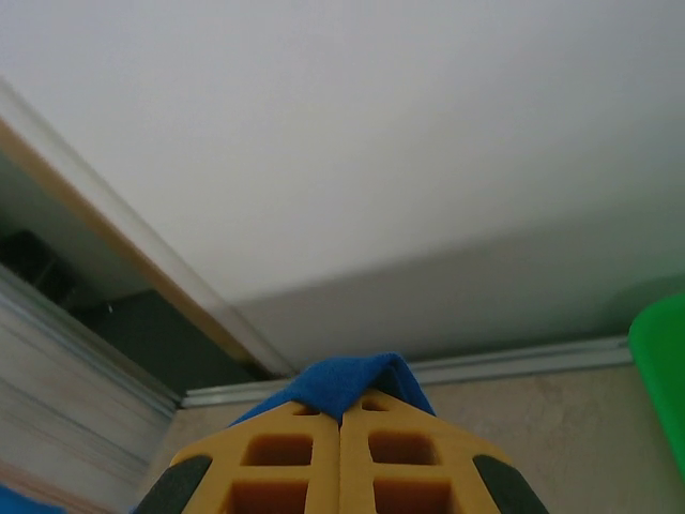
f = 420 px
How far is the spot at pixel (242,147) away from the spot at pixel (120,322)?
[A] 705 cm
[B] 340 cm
[B] 340 cm
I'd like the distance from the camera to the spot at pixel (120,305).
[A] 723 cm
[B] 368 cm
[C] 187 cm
[B] 368 cm
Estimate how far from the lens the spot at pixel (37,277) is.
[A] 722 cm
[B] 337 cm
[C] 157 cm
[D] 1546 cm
[B] 337 cm
